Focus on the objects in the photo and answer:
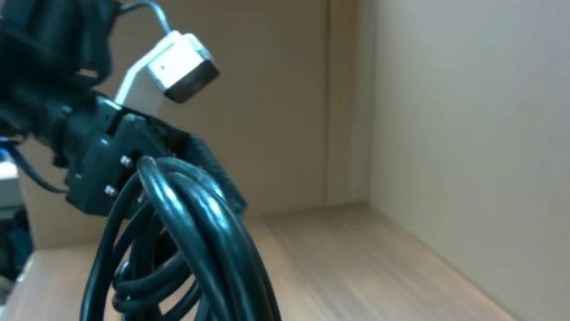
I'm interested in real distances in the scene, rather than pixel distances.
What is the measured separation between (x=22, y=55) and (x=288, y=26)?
0.682m

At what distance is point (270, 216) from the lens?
1.013 metres

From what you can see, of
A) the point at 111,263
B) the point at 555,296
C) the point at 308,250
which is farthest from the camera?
the point at 308,250

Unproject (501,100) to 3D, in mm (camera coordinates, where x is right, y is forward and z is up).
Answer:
(310, 627, 85)

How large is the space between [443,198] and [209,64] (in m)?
0.602

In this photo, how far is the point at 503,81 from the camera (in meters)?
0.621

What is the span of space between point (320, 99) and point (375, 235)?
328mm

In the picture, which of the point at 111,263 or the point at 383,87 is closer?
the point at 111,263

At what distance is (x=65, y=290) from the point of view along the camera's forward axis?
2.409 feet

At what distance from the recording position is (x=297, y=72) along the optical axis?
0.947m

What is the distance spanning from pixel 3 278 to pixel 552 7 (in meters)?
2.455

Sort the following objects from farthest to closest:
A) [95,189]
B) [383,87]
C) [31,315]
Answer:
[383,87], [31,315], [95,189]

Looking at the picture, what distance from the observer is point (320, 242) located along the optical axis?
878 mm

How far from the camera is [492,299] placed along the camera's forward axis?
0.679 m

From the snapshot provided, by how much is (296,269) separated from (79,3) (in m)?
0.599

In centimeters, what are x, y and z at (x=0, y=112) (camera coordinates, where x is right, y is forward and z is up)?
(-21.4, 30.6, 3.6)

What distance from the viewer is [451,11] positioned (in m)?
0.710

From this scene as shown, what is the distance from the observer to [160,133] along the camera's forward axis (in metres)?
0.312

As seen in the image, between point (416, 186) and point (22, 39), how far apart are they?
736 mm

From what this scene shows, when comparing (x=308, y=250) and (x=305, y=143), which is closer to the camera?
(x=308, y=250)

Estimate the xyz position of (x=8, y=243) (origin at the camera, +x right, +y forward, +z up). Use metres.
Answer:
(-1.424, 2.052, -0.426)

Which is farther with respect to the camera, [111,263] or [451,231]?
[451,231]

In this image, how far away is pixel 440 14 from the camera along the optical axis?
735mm
